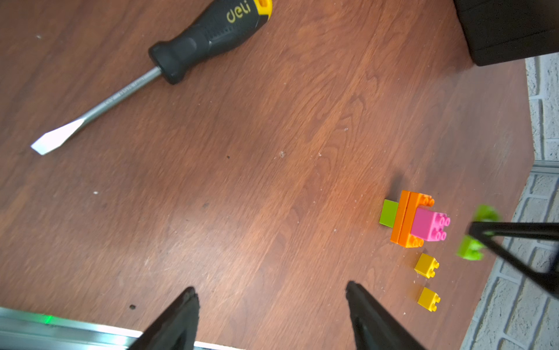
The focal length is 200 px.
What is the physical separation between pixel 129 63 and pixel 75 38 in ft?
0.082

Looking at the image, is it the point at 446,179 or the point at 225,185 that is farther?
the point at 446,179

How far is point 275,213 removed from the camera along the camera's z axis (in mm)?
190

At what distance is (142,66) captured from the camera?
0.126 metres

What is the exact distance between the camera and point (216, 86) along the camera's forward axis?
14.9 centimetres

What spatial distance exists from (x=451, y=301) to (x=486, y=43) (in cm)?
47.4

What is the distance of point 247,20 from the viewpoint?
128 mm

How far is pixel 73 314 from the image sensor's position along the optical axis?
13.0 cm

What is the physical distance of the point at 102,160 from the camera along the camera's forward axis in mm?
124

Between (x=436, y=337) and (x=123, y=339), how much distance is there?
59.4 centimetres

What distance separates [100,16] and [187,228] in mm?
135

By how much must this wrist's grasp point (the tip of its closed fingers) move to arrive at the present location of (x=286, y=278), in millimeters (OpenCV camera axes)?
(11, 50, 113)

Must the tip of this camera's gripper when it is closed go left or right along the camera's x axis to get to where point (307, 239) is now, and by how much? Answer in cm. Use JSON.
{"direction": "right", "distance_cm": 3.4}

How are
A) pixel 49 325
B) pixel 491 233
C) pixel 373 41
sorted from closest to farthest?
pixel 49 325, pixel 373 41, pixel 491 233

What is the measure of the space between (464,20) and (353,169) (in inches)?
11.29

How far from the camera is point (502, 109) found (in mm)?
423

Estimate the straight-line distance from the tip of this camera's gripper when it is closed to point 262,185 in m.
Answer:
0.096

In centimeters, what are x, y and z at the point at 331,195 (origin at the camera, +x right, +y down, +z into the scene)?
(6.3, 1.8, 22.0)

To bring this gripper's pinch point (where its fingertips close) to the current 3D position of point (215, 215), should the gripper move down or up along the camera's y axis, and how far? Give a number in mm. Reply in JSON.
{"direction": "up", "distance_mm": 22}

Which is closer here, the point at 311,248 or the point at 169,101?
the point at 169,101

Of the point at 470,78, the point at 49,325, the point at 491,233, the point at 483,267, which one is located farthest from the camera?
the point at 483,267

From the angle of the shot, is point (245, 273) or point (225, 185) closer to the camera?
point (225, 185)

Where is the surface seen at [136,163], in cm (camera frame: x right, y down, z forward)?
(-9.4, -0.9, 13.3)

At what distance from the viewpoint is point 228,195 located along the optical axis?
166 mm

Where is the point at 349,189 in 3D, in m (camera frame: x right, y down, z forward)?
(0.088, 0.012, 0.232)

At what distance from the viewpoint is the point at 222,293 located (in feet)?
0.581

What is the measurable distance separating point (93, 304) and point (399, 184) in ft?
1.120
